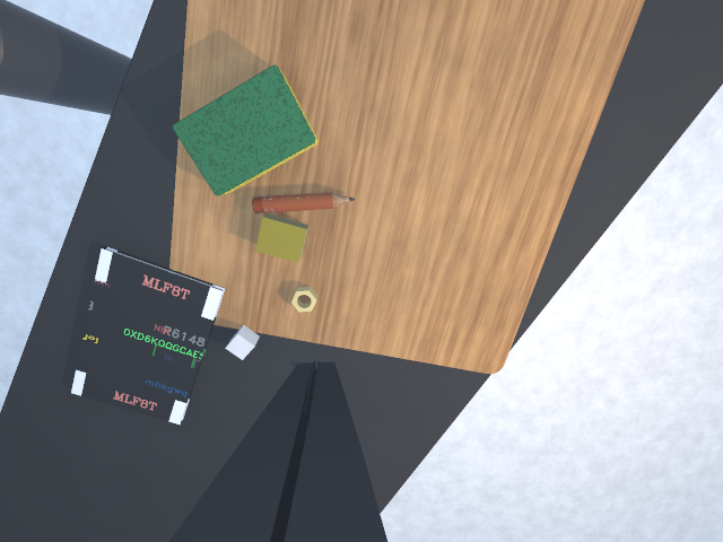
The distance from the camera to the marker located at (298, 202) is 371mm.
Relative to the sponge located at (246, 132), the cube located at (243, 342) is further back by 81mm.
Between point (601, 496) and the block located at (281, 237), the greater distance from the camera belongs to point (601, 496).
As far as I can tell, point (49, 191) is 1098mm from the camera.
The camera sees the book located at (145, 335) at a depth of 419mm.
From the viewpoint of this photo, the nut located at (299, 304) is 416mm away.
In this image, the depth of point (232, 84) is roughly 352mm.
